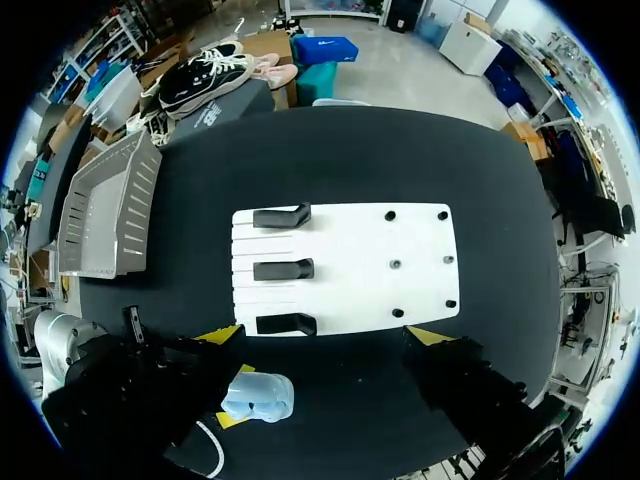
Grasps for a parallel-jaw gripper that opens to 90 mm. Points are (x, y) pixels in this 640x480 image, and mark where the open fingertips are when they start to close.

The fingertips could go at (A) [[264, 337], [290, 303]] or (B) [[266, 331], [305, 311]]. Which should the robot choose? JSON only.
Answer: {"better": "A", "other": "too_narrow"}

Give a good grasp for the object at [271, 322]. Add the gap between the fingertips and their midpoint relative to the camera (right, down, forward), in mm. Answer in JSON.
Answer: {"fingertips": [[286, 303], [289, 339]], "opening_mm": 43, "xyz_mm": [-42, 81, 231]}

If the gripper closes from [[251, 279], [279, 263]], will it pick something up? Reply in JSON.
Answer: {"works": false, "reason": "finger_hits_object"}

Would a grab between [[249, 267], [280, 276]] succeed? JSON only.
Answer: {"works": false, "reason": "finger_hits_object"}

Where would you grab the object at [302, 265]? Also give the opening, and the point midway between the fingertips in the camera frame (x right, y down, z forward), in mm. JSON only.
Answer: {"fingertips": [[284, 253], [286, 289]], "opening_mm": 41, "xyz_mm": [-45, 23, 239]}

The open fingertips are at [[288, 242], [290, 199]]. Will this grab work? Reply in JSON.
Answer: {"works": true}

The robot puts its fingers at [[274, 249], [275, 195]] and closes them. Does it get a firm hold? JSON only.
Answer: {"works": true}

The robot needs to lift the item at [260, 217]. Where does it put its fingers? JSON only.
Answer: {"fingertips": [[283, 203], [284, 238]]}

